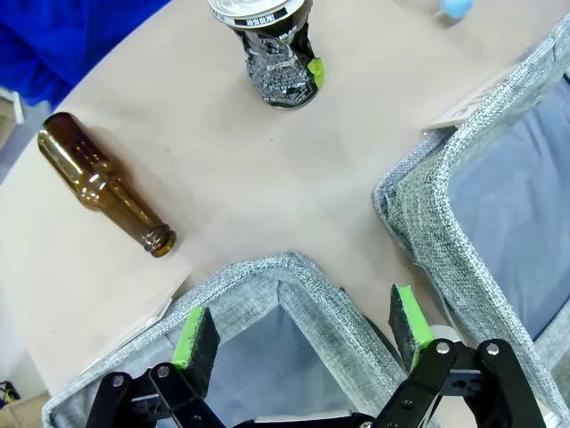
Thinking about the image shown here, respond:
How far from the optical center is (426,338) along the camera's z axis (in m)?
0.099

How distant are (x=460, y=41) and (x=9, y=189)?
0.559 metres

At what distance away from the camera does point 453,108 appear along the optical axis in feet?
0.788

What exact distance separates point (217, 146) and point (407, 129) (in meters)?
0.161

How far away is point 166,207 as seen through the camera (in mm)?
273

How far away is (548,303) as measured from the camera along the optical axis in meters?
0.201

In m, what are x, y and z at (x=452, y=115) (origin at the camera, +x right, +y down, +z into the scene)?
(0.140, -0.087, 0.235)

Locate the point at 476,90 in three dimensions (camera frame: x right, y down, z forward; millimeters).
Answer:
(172, -115, 238)

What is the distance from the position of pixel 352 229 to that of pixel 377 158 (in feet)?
0.199

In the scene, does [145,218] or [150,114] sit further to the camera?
[150,114]

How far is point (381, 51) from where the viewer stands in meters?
0.256

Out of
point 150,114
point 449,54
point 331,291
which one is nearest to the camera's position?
point 331,291

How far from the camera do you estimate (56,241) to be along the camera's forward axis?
293 millimetres

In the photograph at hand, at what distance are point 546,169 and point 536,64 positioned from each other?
0.132 metres

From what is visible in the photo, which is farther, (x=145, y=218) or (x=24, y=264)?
(x=24, y=264)

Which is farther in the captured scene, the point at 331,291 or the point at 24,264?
the point at 24,264

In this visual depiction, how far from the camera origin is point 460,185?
22.8 cm

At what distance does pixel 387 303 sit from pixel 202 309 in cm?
15.8

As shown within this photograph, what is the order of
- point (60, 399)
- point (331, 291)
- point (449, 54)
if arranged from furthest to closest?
1. point (449, 54)
2. point (60, 399)
3. point (331, 291)

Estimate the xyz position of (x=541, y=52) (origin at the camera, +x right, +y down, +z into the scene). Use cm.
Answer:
(14.6, -9.5, 12.3)

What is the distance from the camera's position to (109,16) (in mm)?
296

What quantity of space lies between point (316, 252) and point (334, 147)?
85 mm

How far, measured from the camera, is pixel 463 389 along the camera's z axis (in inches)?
3.30
